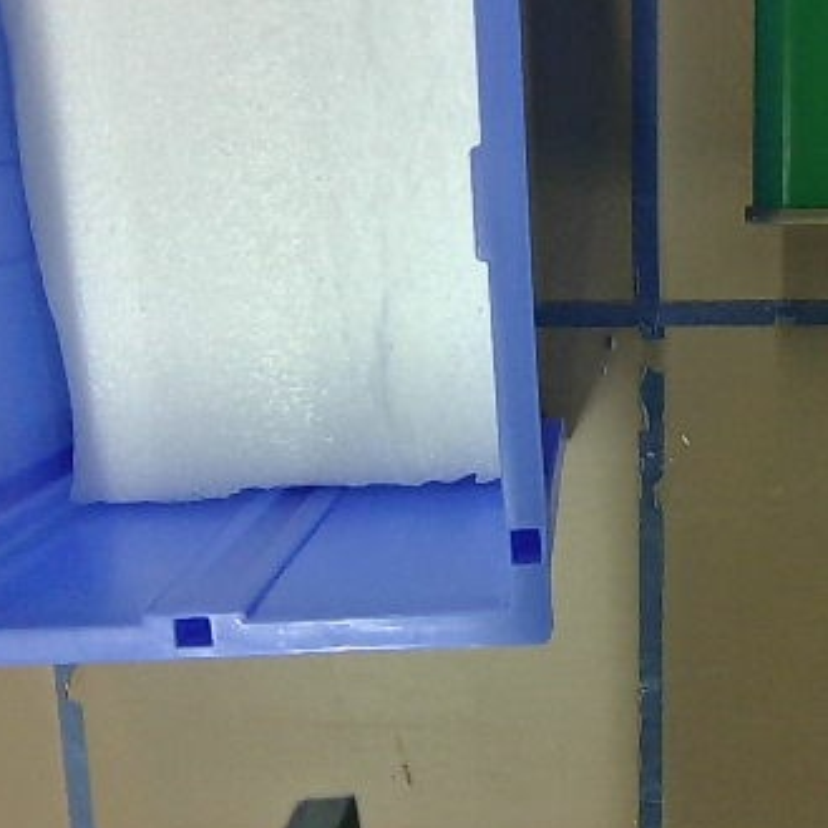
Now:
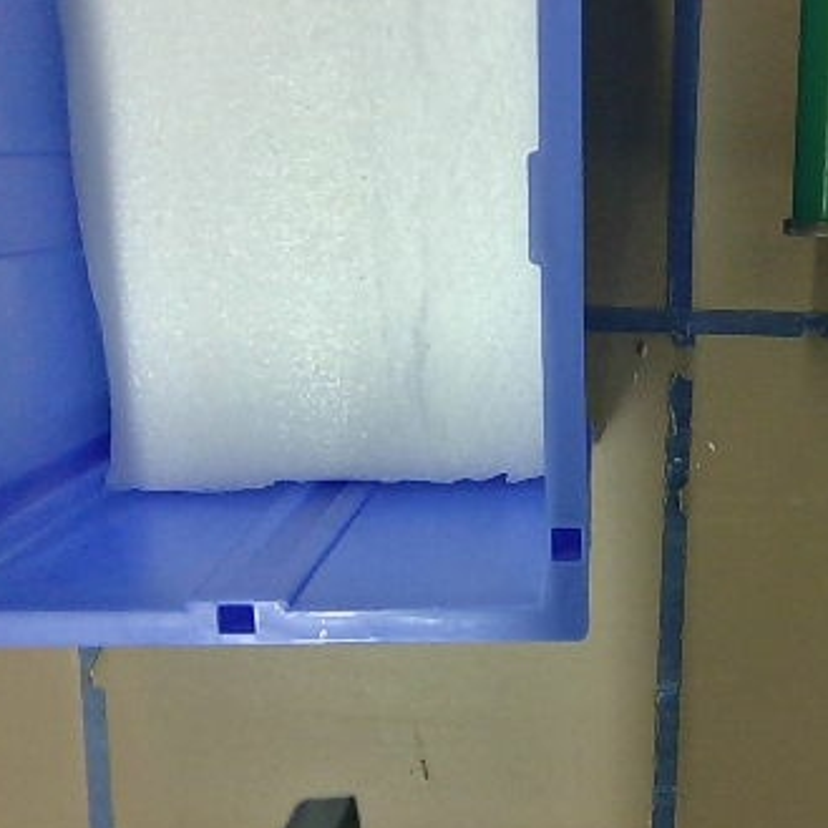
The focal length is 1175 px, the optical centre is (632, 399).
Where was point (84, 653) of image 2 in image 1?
[58, 669]
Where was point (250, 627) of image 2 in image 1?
[207, 641]
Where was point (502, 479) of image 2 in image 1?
[471, 480]
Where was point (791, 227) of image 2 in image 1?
[753, 215]
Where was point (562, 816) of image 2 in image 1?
[548, 818]
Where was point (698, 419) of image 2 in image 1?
[670, 412]
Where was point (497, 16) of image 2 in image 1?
[447, 9]
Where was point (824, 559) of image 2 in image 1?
[803, 551]
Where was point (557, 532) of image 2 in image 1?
[516, 534]
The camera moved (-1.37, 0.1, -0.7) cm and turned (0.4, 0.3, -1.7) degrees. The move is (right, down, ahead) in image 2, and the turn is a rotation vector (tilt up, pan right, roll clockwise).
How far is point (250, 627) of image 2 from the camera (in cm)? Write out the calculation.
In image 1: (207, 641)
Lens distortion: small
With the camera's turn undone = (207, 641) rotated by (-0.4, -0.3, 1.7) degrees = (192, 637)
Parallax in x = 192 - 250 = -58 px
Pixels from centre = 192 - 632 = -440 px
Depth = (focal length * move right - pixels from centre * move ahead) / parallax = (1175 * (-1.37) - (-440) * (-0.7)) / (-58) = (-1609.75 - 308) / (-58) = -1917.75 / (-58) = 33.1 cm
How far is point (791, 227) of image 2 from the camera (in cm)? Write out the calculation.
In image 1: (753, 215)
Lens distortion: small
With the camera's turn undone = (753, 215) rotated by (-0.4, -0.3, 1.7) degrees = (752, 227)
Parallax in x = 752 - 791 = -39 px
Pixels from centre = 752 - 632 = 120 px
Depth = (focal length * move right - pixels from centre * move ahead) / parallax = (1175 * (-1.37) - 120 * (-0.7)) / (-39) = (-1609.75 - (-84)) / (-39) = -1525.75 / (-39) = 39.1 cm
